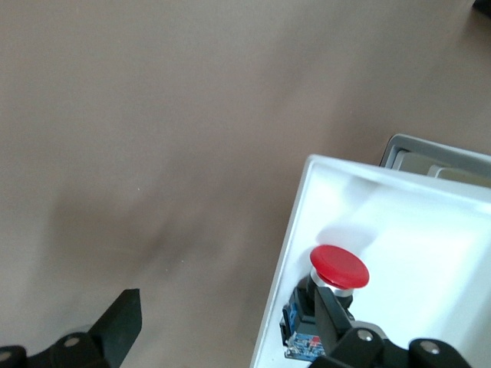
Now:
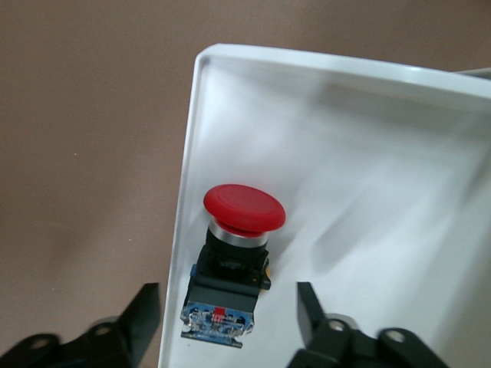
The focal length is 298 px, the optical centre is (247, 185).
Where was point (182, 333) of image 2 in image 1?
[287, 355]
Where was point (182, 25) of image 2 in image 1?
[242, 82]
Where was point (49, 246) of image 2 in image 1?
[109, 266]
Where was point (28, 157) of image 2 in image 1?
[96, 190]
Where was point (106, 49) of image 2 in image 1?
[174, 100]
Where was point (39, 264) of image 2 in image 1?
[99, 281]
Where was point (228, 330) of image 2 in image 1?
[320, 349]
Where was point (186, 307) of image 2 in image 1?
[291, 336]
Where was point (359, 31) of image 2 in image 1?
[391, 89]
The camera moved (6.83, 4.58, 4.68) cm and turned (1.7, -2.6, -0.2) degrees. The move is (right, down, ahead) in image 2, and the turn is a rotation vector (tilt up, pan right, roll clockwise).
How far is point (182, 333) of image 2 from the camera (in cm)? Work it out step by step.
Match in image 1: (287, 355)
Lens distortion: small
Without the rotation = (287, 355) rotated by (-1.7, 2.6, 0.2) degrees = (301, 368)
Shift in x = 301 - 182 = 119 px
Pixels from centre = 301 - 247 = 54 px
Depth = (focal length * move right - pixels from centre * move ahead) / shift = (298 * 6.83 - 54 * 4.68) / 119 = (2035.34 - 252.72) / 119 = 1782.62 / 119 = 15.0 cm
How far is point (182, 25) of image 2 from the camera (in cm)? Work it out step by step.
Match in image 1: (242, 82)
Lens distortion: small
Without the rotation = (242, 82) rotated by (-1.7, 2.6, 0.2) degrees = (256, 92)
Shift in x = 256 - 182 = 74 px
Pixels from centre = 256 - 247 = 9 px
Depth = (focal length * move right - pixels from centre * move ahead) / shift = (298 * 6.83 - 9 * 4.68) / 74 = (2035.34 - 42.12) / 74 = 1993.22 / 74 = 26.9 cm
